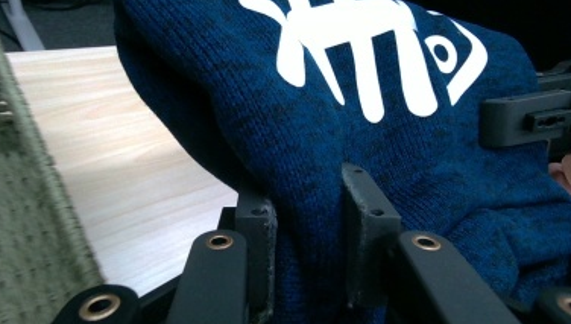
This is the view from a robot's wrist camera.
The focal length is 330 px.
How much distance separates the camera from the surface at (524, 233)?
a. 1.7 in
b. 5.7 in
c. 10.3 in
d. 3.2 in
b
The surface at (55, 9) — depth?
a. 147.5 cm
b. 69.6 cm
a
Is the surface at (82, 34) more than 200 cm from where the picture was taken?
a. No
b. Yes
a
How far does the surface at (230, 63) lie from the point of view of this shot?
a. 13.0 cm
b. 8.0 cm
b
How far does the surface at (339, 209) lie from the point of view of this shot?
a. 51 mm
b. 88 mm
b
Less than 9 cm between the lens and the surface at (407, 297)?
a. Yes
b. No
a
